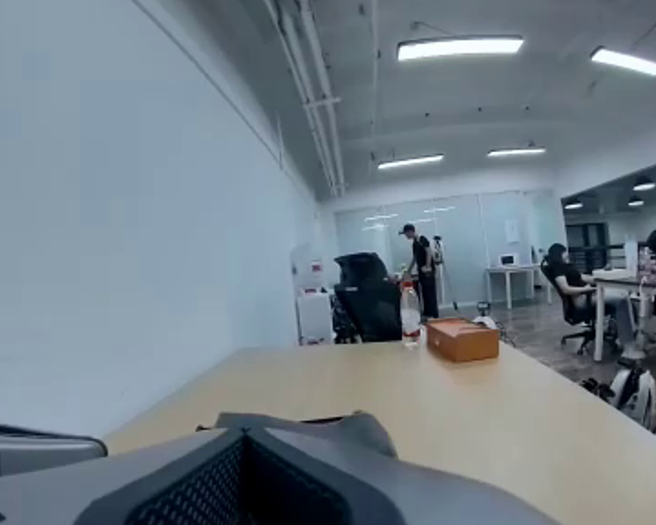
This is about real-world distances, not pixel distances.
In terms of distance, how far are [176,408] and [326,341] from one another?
6.230 feet

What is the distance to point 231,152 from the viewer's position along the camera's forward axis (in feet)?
4.566

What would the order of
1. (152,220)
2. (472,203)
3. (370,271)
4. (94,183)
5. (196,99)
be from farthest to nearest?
1. (472,203)
2. (370,271)
3. (196,99)
4. (152,220)
5. (94,183)

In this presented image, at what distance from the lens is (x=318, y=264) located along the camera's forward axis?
2458mm

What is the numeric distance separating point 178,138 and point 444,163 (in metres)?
4.910

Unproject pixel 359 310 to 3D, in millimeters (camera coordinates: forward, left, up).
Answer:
(1653, -189, -279)

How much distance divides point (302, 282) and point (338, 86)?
8.769 feet

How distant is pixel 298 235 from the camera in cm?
282.7

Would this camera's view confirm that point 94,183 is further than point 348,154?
No

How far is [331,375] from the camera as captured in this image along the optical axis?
765 millimetres

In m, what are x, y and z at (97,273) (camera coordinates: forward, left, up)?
(0.477, 0.508, -0.015)

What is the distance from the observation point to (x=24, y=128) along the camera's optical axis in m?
0.310

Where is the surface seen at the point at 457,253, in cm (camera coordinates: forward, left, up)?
(461.4, -215.9, 17.0)

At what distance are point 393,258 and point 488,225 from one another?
179.5 cm

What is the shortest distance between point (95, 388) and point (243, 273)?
0.967 m

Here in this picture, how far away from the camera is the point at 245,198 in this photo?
1518 mm

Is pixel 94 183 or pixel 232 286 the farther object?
pixel 232 286

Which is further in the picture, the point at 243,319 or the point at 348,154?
the point at 348,154

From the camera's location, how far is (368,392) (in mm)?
633

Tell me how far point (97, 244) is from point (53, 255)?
0.398 ft

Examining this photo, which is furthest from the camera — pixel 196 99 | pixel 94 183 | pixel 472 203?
pixel 472 203

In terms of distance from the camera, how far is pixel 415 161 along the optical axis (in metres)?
4.760

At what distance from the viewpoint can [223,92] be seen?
1403mm
